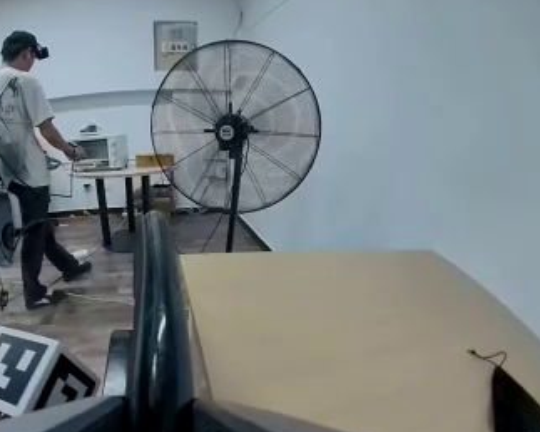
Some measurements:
**Question:** From the camera's viewpoint, is the large fan at (236,129) closer in than the point at (139,200)?
**Answer:** Yes

**Question:** Along the viewing direction, how far away is the point at (96,369)?
**Answer:** 0.87 m

**Question:** please estimate depth for the point at (112,198)
**Answer:** 2.81 m

